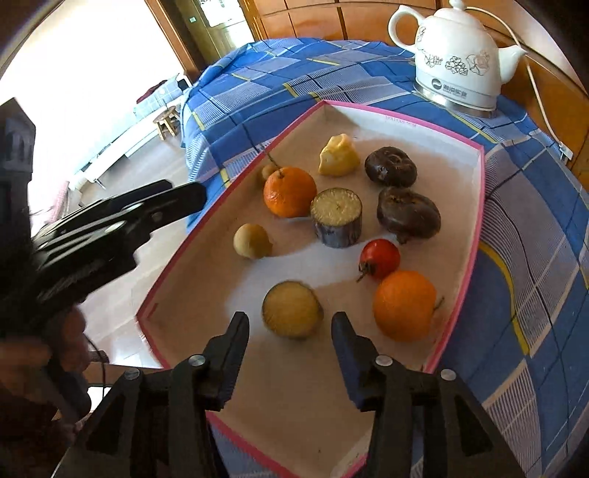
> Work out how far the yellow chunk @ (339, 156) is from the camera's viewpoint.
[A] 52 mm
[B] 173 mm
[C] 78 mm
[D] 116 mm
[B] 173 mm
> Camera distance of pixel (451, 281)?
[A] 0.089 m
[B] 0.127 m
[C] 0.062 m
[B] 0.127 m
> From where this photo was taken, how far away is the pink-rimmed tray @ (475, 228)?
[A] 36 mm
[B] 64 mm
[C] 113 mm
[C] 113 mm
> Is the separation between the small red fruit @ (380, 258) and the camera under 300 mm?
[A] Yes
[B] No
[A] Yes
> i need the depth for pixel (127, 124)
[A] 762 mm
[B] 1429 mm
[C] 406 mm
[B] 1429 mm
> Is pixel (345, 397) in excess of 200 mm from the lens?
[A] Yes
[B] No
[B] No
